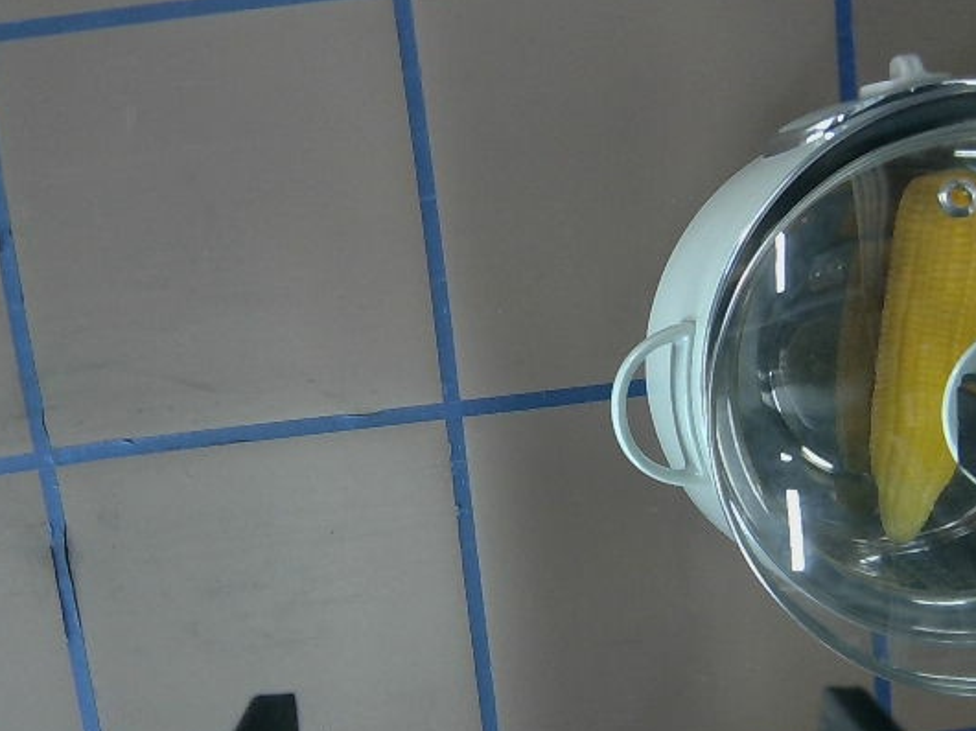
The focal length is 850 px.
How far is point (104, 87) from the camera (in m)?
0.474
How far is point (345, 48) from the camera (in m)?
0.472
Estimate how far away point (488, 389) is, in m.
0.495
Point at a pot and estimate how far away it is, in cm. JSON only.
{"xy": [676, 356], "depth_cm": 38.4}
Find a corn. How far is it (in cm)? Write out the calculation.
Pixel: (925, 365)
Endpoints: (901, 539), (962, 172)
Size in pixels = √((962 - 901)² + (539 - 172)²) = 372 px
Physical size ≈ 18.0 cm
Depth = focal length × physical size / size in pixels = 850 × 18.0 / 372 = 41.1 cm
